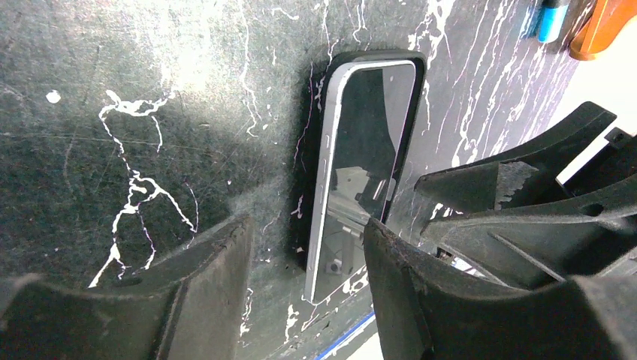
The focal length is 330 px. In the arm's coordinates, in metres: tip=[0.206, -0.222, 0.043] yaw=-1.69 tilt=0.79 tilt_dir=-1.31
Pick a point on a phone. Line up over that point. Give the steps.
Phone: at (375, 78)
Going straight down, the gripper lands at: (269, 194)
Gap right in the picture ≈ 0.052 m
Gap up in the picture ≈ 0.053 m
Picture right, in the arm's axes = (cos(yaw), sin(yaw)) = (cos(-1.69), sin(-1.69)) = (-0.119, -0.993)
Picture up, in the arm's axes = (-sin(yaw), cos(yaw)) = (0.993, -0.119)
Move = gap right · picture right + gap up · picture up = 0.052 · (-0.119, -0.993) + 0.053 · (0.993, -0.119) = (0.046, -0.058) m
New position = tip + move = (0.206, -0.222) + (0.046, -0.058) = (0.252, -0.280) m
Distance to move = √(0.046² + (-0.058)²) = 0.074 m
Already lined up (within 0.02 m)? 0.074 ≥ 0.02, so no
